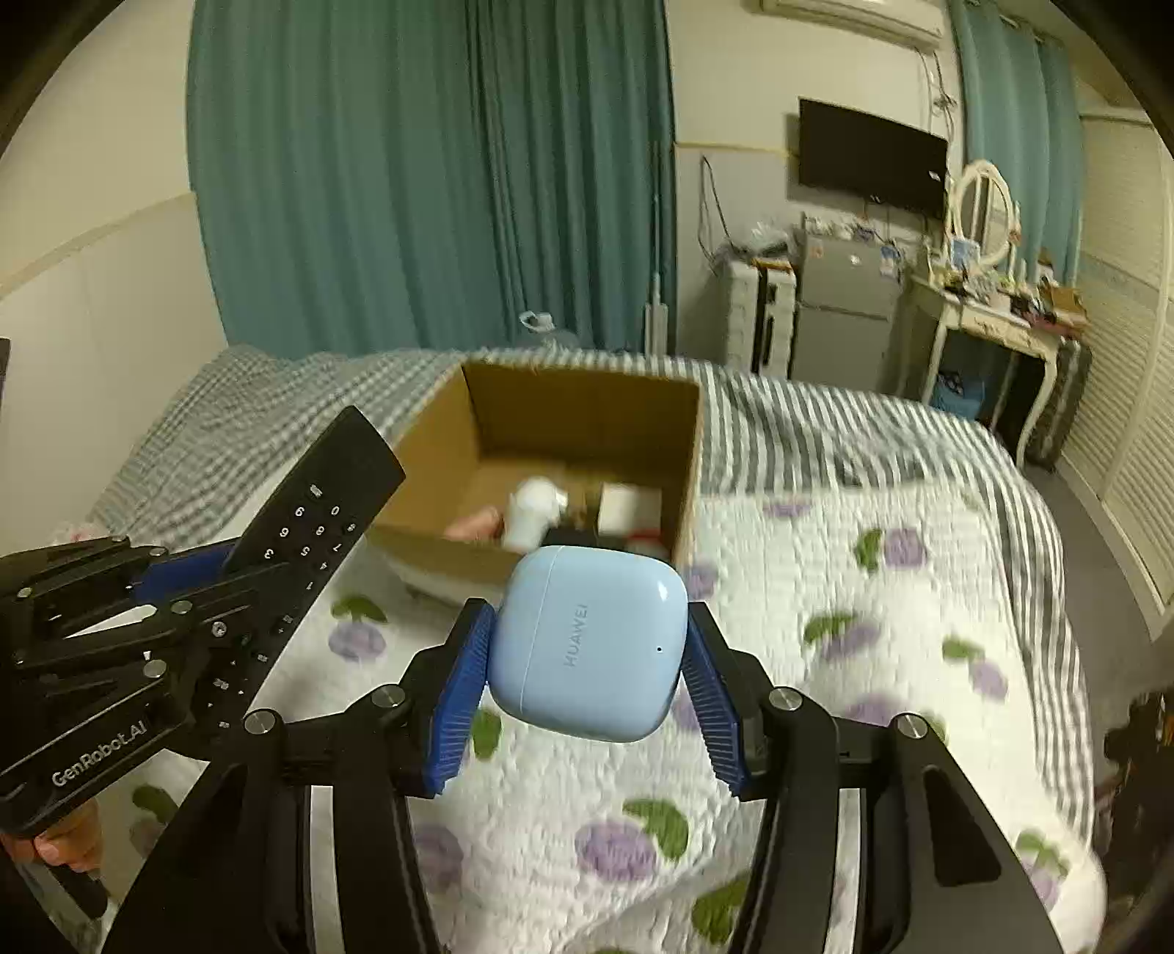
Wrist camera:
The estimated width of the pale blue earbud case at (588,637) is 44 millimeters.
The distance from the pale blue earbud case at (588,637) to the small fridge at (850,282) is 1859 millimeters.
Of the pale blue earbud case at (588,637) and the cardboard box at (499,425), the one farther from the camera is the cardboard box.
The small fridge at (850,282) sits 1401 millimeters from the camera.
